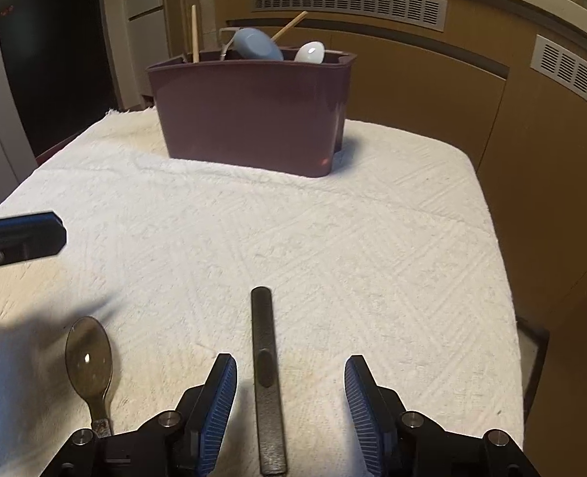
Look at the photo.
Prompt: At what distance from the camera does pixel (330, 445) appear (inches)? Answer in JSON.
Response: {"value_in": 4.5}

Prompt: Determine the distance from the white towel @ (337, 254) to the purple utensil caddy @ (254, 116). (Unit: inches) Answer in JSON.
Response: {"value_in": 5.4}

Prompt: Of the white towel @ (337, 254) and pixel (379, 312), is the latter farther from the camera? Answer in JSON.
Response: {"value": false}

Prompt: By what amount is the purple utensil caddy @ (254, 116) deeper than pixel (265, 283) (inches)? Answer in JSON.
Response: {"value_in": 2.3}

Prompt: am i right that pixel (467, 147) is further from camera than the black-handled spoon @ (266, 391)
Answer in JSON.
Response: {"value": true}

